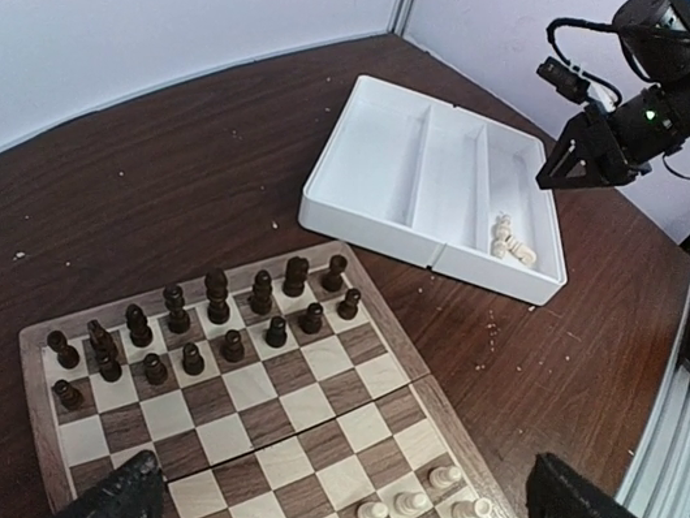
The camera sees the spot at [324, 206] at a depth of 16 in.
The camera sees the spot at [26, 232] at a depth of 14 in.
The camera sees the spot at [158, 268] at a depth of 14 in.
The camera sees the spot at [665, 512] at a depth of 12 in.
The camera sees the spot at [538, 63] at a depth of 27 in.
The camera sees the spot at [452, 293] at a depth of 16 in.
